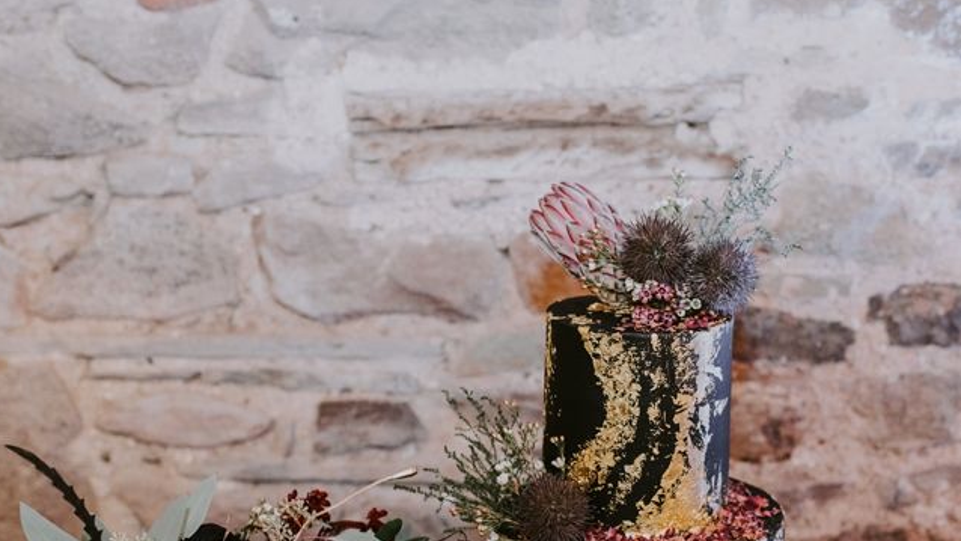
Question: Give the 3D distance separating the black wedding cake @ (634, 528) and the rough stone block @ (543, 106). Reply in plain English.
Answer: The actual distance between the black wedding cake @ (634, 528) and the rough stone block @ (543, 106) is close to 1.6 feet.

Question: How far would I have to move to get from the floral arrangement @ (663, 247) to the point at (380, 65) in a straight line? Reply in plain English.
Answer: From the floral arrangement @ (663, 247) to the point at (380, 65) it is 1.5 feet.

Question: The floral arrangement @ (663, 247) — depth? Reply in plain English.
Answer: The floral arrangement @ (663, 247) is at a depth of 4.4 feet.

